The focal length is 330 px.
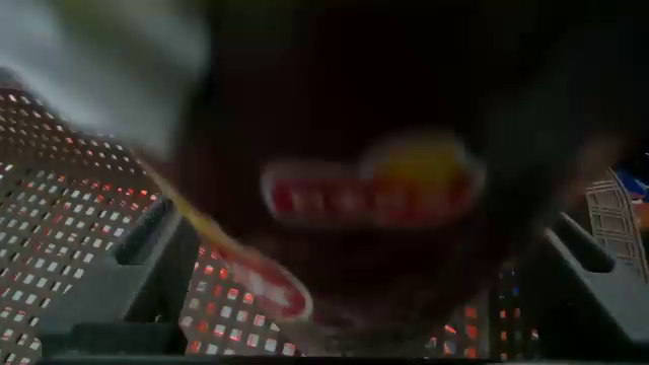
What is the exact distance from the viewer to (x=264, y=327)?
200 mm

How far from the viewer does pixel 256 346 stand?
0.195 meters

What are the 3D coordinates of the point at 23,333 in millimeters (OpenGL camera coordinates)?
(-193, -94, -211)

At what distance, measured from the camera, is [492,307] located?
194 millimetres

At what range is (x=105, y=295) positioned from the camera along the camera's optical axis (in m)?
0.071

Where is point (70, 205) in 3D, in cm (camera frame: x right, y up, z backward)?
(-20.1, -1.4, -26.0)

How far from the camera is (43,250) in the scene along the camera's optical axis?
9.47 inches

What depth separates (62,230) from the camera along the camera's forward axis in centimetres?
24.9

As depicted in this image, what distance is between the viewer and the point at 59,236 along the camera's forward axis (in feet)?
0.813

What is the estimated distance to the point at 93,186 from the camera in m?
0.270

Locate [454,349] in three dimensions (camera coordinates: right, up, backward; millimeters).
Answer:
(75, -92, -187)

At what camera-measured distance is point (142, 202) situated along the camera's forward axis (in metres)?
0.256
